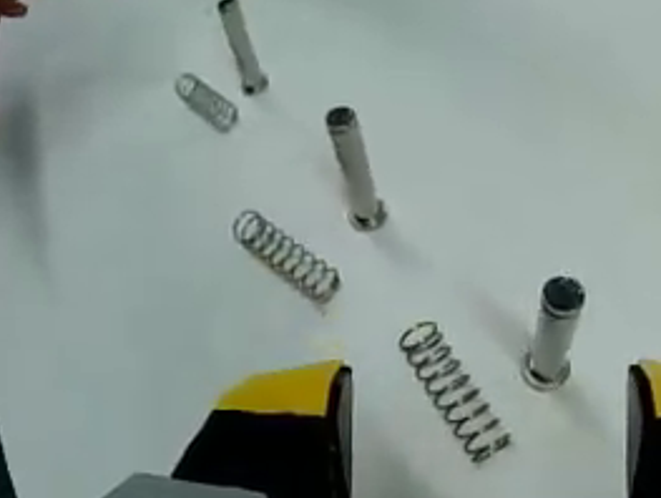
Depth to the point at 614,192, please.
Approximately 8.0 inches

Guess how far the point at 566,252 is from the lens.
Approximately 7.6 inches

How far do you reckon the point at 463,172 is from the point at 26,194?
Approximately 10.2 inches

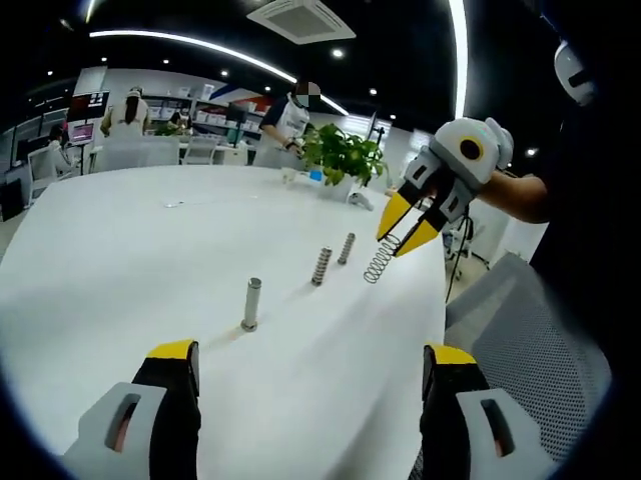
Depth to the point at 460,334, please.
Approximately 11.3 inches

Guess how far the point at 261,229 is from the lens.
Approximately 16.4 inches

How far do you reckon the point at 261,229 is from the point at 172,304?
Approximately 10.2 inches

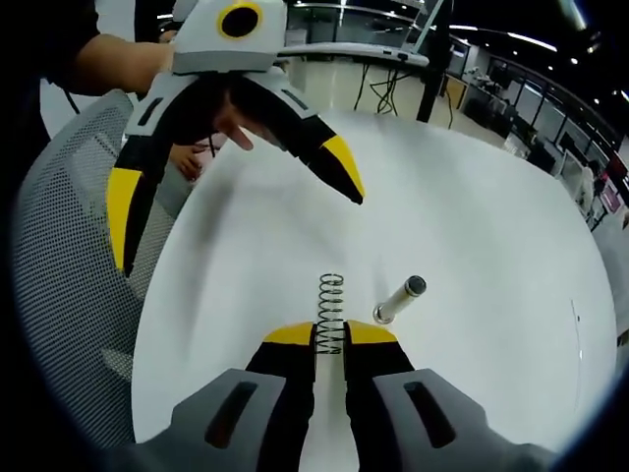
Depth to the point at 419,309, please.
Approximately 5.7 inches

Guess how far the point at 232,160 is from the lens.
Approximately 10.0 inches

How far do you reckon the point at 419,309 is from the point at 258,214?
Approximately 6.6 inches

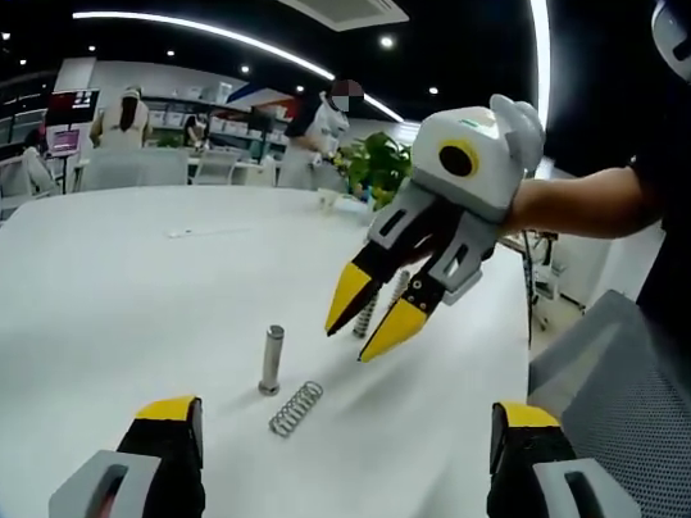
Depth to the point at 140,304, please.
Approximately 8.9 inches

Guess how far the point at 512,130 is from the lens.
Approximately 5.1 inches

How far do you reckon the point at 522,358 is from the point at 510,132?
Approximately 12.8 inches

